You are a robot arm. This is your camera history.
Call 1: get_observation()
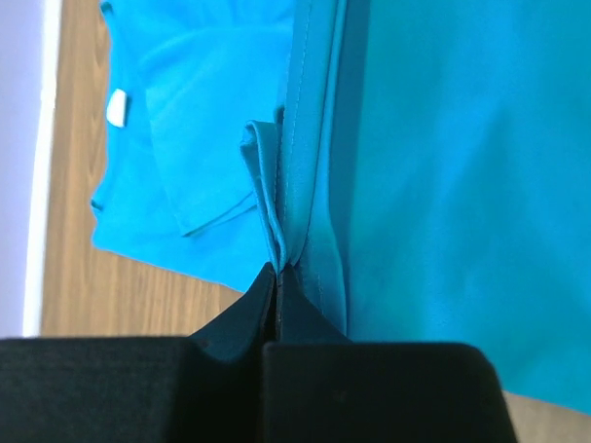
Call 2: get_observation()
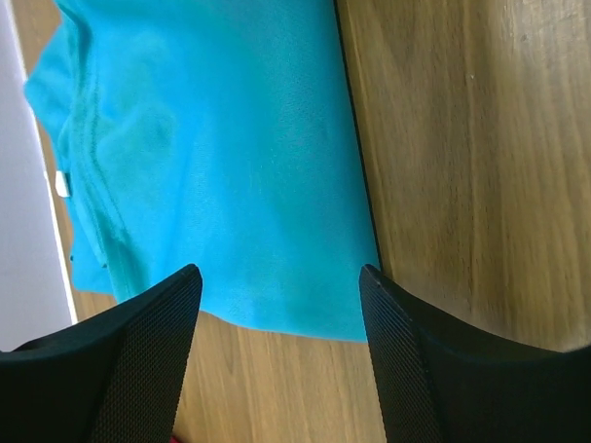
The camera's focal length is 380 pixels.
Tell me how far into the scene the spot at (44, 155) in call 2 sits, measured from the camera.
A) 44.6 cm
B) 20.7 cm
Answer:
A) 44.6 cm
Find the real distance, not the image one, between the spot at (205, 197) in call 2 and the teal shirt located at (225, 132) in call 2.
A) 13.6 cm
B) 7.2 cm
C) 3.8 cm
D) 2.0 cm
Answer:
C) 3.8 cm
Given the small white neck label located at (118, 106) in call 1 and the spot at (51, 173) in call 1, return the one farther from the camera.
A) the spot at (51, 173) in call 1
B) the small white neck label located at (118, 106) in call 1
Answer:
A) the spot at (51, 173) in call 1
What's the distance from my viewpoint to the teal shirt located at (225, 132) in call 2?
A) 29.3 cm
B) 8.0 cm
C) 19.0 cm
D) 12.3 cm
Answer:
C) 19.0 cm
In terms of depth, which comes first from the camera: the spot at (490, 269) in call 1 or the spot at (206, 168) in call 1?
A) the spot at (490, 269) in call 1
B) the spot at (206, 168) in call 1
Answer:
A) the spot at (490, 269) in call 1
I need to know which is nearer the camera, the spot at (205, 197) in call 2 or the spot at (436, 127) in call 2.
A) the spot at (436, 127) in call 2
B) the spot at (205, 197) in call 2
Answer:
A) the spot at (436, 127) in call 2
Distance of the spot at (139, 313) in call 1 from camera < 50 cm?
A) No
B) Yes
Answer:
B) Yes
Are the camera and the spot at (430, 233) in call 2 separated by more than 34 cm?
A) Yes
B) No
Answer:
B) No
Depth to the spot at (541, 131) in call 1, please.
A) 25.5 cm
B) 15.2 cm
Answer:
B) 15.2 cm
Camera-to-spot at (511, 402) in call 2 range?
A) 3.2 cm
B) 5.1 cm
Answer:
B) 5.1 cm
